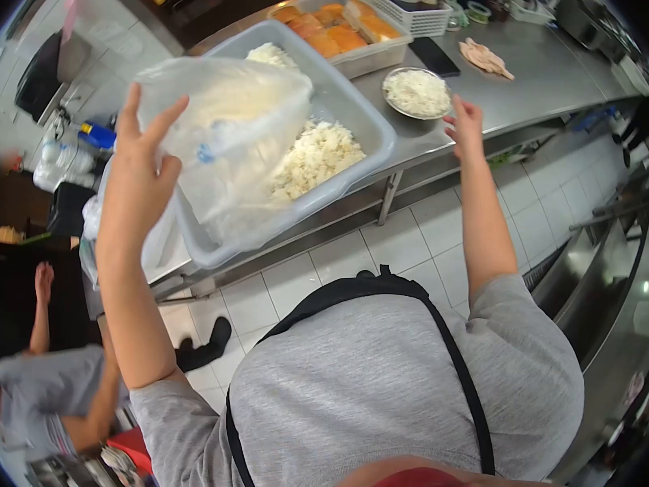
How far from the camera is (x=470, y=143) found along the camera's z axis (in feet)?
1.01

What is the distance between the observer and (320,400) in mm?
161

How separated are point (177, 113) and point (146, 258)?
0.51 metres

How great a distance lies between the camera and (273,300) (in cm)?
136.8

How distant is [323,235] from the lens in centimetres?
130.9

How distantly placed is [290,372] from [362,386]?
0.06 metres

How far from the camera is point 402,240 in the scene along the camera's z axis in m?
1.27

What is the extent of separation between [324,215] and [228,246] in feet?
1.73

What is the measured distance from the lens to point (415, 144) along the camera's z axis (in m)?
0.45

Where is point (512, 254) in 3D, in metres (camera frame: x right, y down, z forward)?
(0.257, 0.014, 0.270)

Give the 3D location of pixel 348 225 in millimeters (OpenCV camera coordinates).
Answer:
(123, -92, 1248)

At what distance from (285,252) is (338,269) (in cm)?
30.6

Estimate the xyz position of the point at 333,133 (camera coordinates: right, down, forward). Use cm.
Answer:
(1.9, -21.4, 45.3)

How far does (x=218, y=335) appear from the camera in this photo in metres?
1.39

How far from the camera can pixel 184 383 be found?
230mm

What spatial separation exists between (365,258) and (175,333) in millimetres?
1352

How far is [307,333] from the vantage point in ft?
0.72
